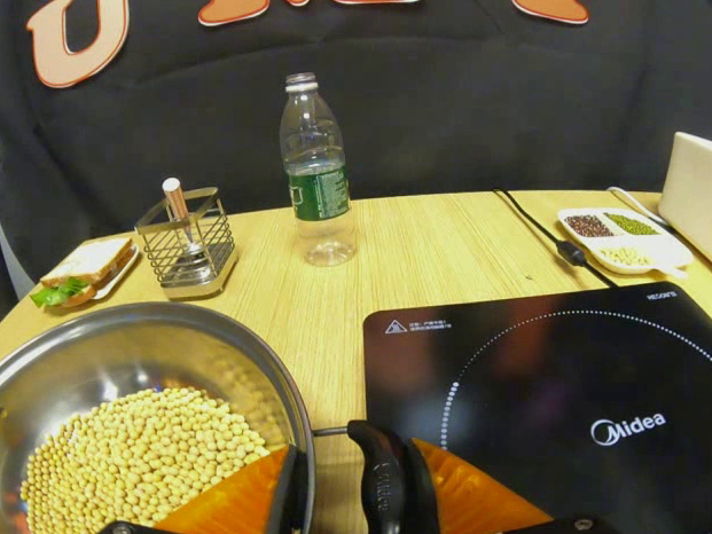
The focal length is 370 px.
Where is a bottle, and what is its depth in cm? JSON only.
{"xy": [311, 136], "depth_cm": 34.1}
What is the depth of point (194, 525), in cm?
7.7
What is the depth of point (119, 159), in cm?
58.9
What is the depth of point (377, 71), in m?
0.504
